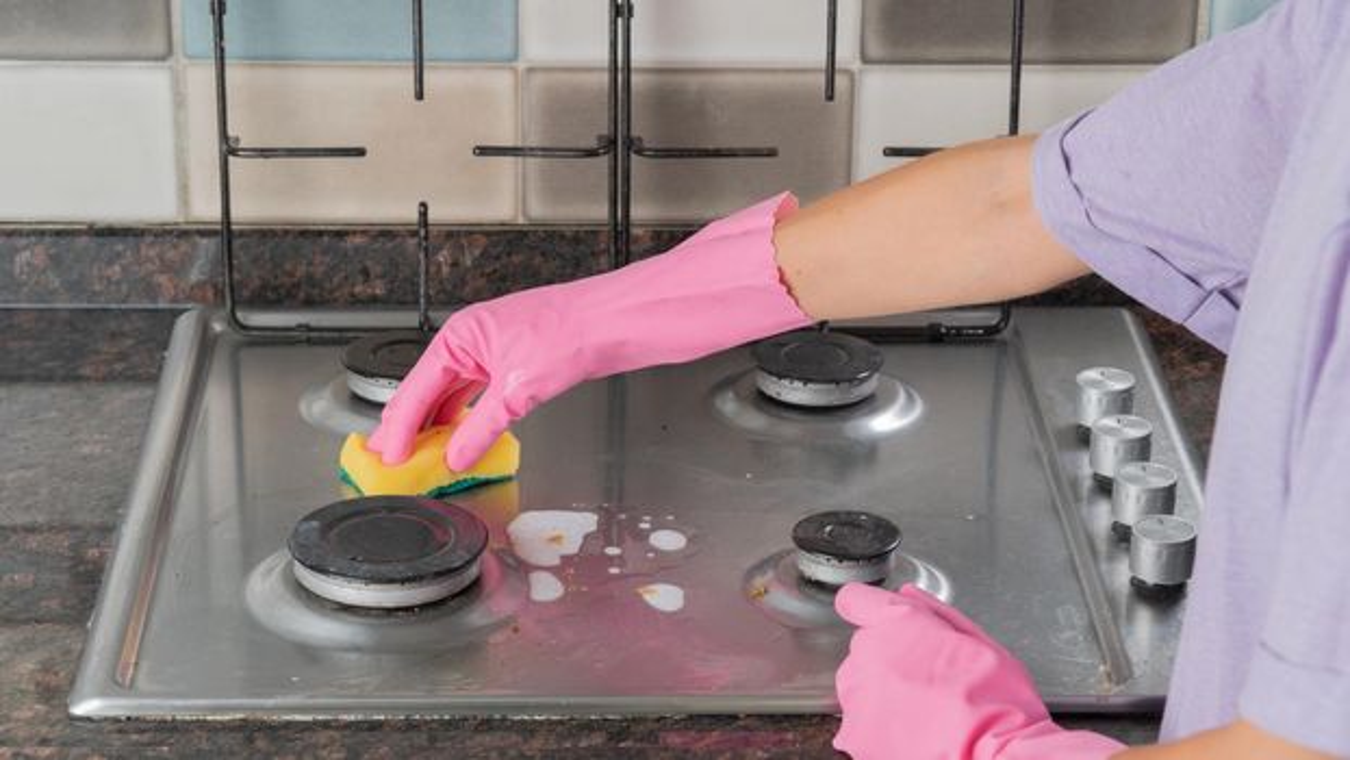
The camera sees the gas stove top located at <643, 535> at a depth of 1.77 m.
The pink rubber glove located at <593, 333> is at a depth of 1.75 m.
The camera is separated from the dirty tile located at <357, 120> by 2.04 m.
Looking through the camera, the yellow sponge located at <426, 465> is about 1.80 m away.
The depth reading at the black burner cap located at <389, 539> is 1.70 m.
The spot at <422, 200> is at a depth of 2.06 m.
